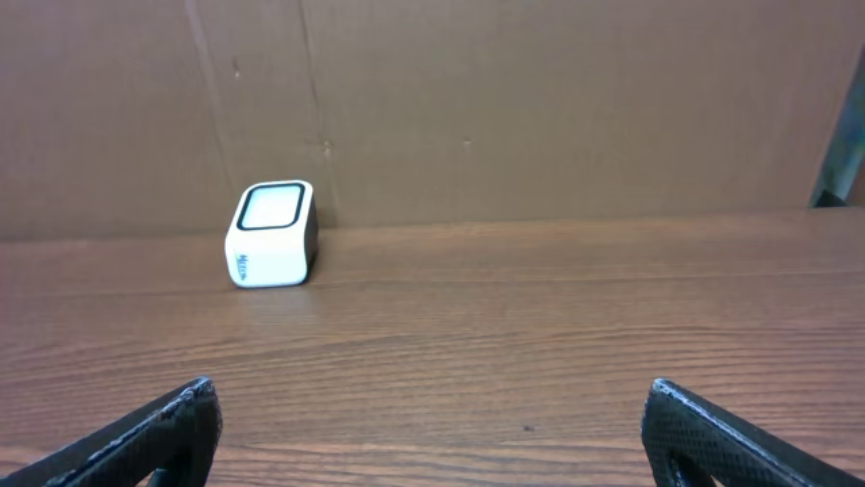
1. Tool tip moves 20 cm along its heading. Still short of the scanner at pixel (270,233) afterwards? (Y/N)
Y
2. Is the scanner at pixel (270,233) to the gripper's left or to its right?
left
